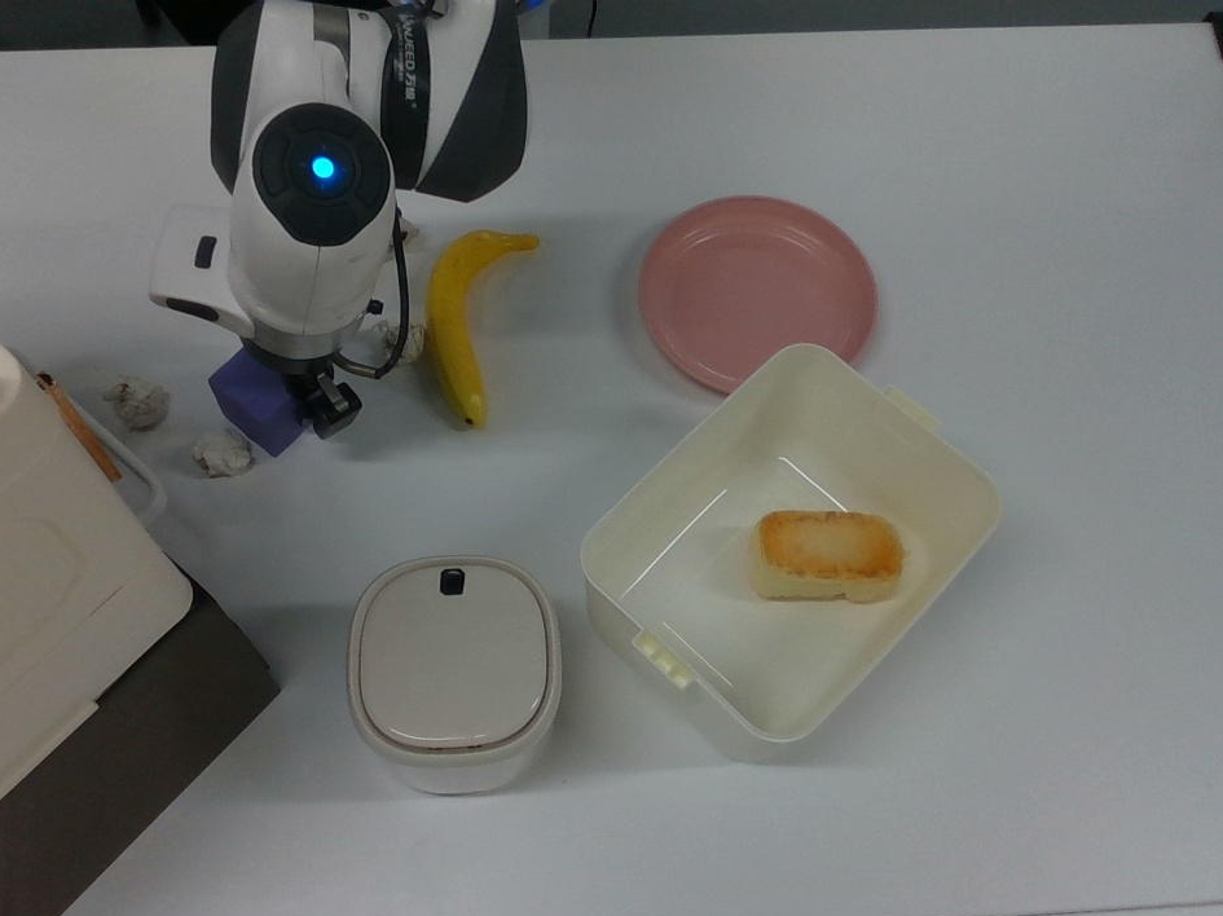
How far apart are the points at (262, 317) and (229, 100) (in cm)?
12.4
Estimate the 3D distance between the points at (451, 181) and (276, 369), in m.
0.191
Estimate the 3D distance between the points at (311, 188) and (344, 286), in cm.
6.7
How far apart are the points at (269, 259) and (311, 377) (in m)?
0.207
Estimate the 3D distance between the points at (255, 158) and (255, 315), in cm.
13.2
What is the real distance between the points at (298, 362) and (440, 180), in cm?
16.6
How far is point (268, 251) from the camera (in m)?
0.595
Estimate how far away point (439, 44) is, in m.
0.649
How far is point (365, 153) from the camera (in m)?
0.587
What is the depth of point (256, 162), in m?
0.574
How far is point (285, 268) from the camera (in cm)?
60.4
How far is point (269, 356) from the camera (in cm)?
75.7
